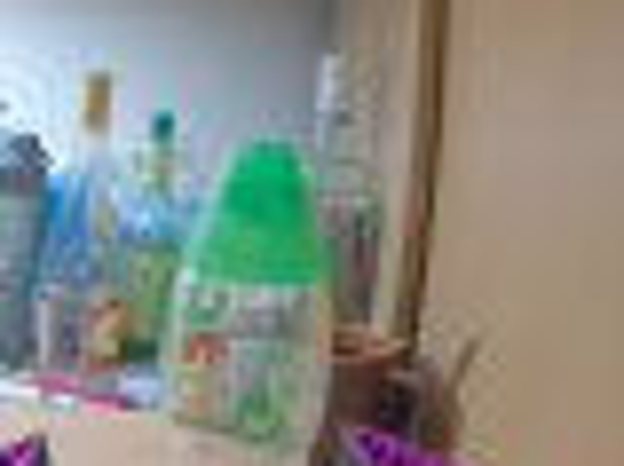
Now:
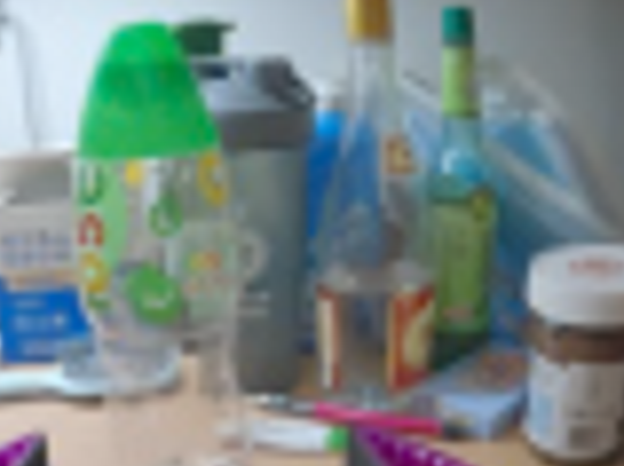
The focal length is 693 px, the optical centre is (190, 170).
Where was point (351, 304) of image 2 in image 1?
[60, 305]
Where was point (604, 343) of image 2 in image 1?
hidden
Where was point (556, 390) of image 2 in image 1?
hidden
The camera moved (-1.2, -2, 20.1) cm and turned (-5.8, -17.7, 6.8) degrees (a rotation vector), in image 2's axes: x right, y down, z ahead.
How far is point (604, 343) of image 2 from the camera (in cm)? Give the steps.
Same point in image 1: hidden, so can't triangulate
Depth by eye ≈ 28.6 cm
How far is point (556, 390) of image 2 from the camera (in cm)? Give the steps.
Same point in image 1: hidden, so can't triangulate
Depth by eye ≈ 30.5 cm
